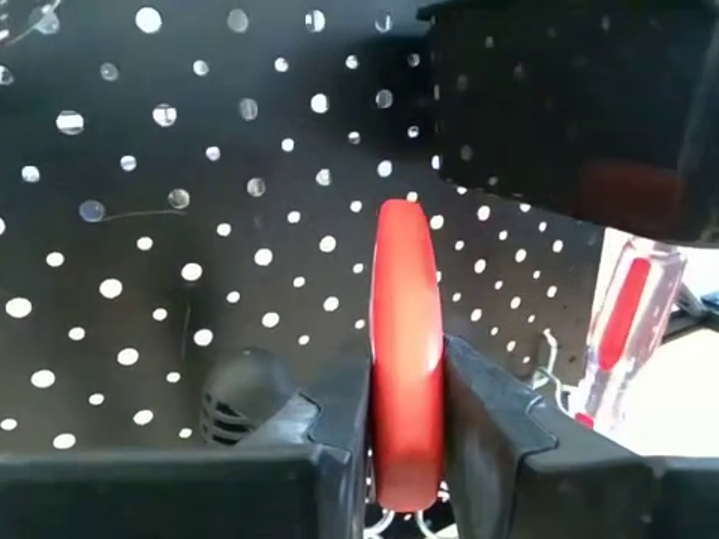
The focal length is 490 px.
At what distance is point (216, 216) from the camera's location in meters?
0.16

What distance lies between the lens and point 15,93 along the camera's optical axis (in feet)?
0.41

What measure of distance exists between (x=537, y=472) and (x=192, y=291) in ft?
0.45

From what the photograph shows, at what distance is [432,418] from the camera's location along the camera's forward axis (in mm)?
87

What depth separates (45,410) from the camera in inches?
6.09

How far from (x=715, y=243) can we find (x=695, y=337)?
508 mm

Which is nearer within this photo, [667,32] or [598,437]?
[598,437]

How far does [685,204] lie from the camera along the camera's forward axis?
0.333ft

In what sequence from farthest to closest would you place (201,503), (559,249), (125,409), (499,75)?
(559,249), (125,409), (499,75), (201,503)

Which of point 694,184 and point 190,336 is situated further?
point 190,336

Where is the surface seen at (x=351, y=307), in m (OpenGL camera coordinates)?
(-0.004, -0.016, -0.201)

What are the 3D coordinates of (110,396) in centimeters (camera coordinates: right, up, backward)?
(-8.6, -4.4, -16.4)

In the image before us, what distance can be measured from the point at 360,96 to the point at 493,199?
3.21 inches

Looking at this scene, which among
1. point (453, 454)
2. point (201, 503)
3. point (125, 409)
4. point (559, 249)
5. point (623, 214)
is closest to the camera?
point (201, 503)

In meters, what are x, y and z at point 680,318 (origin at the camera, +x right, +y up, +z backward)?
(0.353, -0.054, -0.539)

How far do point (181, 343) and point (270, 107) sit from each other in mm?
88

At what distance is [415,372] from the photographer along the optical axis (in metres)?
0.09

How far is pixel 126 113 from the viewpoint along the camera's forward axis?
14.0 centimetres

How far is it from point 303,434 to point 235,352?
0.409 feet

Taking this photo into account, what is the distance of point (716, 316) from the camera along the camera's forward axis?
0.53 meters

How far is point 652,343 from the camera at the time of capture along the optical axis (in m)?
0.20

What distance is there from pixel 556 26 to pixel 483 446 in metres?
0.10

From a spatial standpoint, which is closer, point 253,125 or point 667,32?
point 667,32
